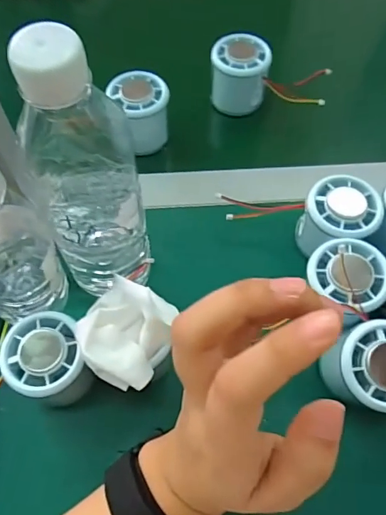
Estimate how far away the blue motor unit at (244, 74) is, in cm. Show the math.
Opposite edges: (239, 33), (239, 116)
Physical size ≈ 8.6 cm
Apparent size = 116 − 33 = 83 px
Focal length ≈ 450 px
Distance from the camera = focal length × physical size ÷ apparent size = 450 × 8.6 ÷ 83 = 46.6 cm
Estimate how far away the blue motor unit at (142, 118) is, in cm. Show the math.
Opposite edges: (137, 70), (137, 156)
Physical size ≈ 8.4 cm
Apparent size = 156 − 70 = 86 px
Distance from the camera = focal length × physical size ÷ apparent size = 450 × 8.4 ÷ 86 = 44.0 cm
